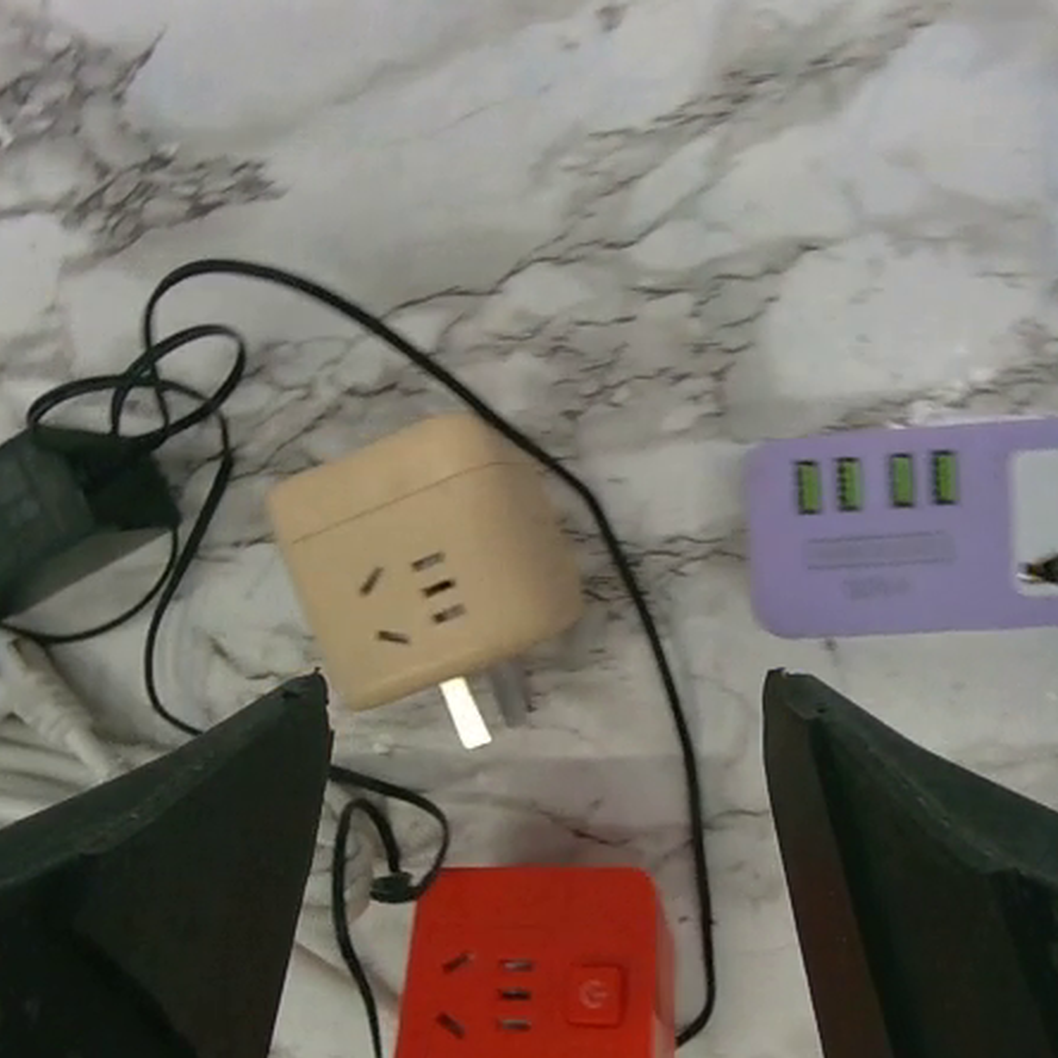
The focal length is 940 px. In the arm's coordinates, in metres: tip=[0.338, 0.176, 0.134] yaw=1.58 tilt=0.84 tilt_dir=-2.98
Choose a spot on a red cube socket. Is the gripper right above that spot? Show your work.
Red cube socket: pixel (532, 1004)
Going straight down, the gripper lands at: (637, 629)
Error right in the picture: about -0.018 m
Error up in the picture: about -0.079 m
Picture right, in the arm's axes = (cos(yaw), sin(yaw)) = (cos(1.58), sin(1.58)) = (-0.009, 1.000)
Picture up, in the arm's axes = (-sin(yaw), cos(yaw)) = (-1.000, -0.009)
Move = error right * picture right + error up * picture up = -0.018 * (-0.009, 1.000) + (-0.079) * (-1.000, -0.009) = (0.079, -0.017) m
Goal = tip + move = (0.338, 0.176) + (0.079, -0.017) = (0.417, 0.159) m
Distance to move = sqrt(0.079^2 + (-0.017)^2) = 0.081 m
Lined up (within 0.02 m)? 0.081 >= 0.02, so no
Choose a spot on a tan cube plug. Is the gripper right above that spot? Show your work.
Tan cube plug: pixel (425, 563)
Going straight down, the gripper lands at: (637, 629)
Error right in the picture: about -0.041 m
Error up in the picture: about 0.020 m
Picture right, in the arm's axes = (cos(yaw), sin(yaw)) = (cos(1.58), sin(1.58)) = (-0.009, 1.000)
Picture up, in the arm's axes = (-sin(yaw), cos(yaw)) = (-1.000, -0.009)
Move = error right * picture right + error up * picture up = -0.041 * (-0.009, 1.000) + 0.020 * (-1.000, -0.009) = (-0.020, -0.041) m
Goal = tip + move = (0.338, 0.176) + (-0.020, -0.041) = (0.318, 0.135) m
Distance to move = sqrt((-0.020)^2 + (-0.041)^2) = 0.046 m
Lined up (within 0.02 m)? 0.046 >= 0.02, so no
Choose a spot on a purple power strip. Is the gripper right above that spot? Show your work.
Purple power strip: pixel (1056, 513)
Going straight down, the gripper lands at: (637, 629)
Error right in the picture: about 0.101 m
Error up in the picture: about 0.030 m
Picture right, in the arm's axes = (cos(yaw), sin(yaw)) = (cos(1.58), sin(1.58)) = (-0.009, 1.000)
Picture up, in the arm's axes = (-sin(yaw), cos(yaw)) = (-1.000, -0.009)
Move = error right * picture right + error up * picture up = 0.101 * (-0.009, 1.000) + 0.030 * (-1.000, -0.009) = (-0.031, 0.101) m
Goal = tip + move = (0.338, 0.176) + (-0.031, 0.101) = (0.307, 0.277) m
Distance to move = sqrt((-0.031)^2 + 0.101^2) = 0.106 m
Lined up (within 0.02 m)? 0.106 >= 0.02, so no
